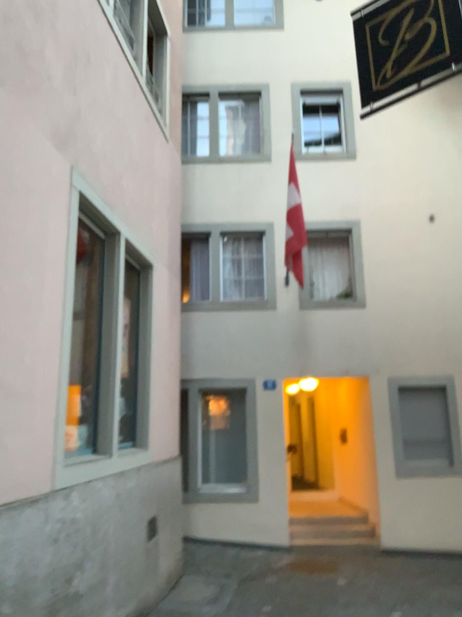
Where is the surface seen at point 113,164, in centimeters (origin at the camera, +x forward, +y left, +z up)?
(492, 111, 130)

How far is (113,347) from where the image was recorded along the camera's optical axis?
4.71 meters

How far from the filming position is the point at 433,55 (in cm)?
226

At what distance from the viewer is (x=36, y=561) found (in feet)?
10.1

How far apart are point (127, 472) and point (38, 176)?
9.12ft

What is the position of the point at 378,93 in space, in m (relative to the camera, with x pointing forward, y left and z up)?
(2.45, -0.69, 0.98)

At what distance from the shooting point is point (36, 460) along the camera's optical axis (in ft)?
10.5

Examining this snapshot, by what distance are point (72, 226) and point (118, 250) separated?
1081 millimetres

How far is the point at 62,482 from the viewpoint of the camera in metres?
3.53

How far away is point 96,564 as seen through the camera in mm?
3971

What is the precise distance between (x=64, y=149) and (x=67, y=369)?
5.96 feet

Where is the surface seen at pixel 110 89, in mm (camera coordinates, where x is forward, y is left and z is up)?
(4988, 1144, 2035)

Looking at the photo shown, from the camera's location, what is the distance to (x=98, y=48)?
4664 millimetres

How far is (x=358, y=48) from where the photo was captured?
2594mm

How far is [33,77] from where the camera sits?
3.32 m

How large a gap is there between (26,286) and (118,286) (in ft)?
5.45
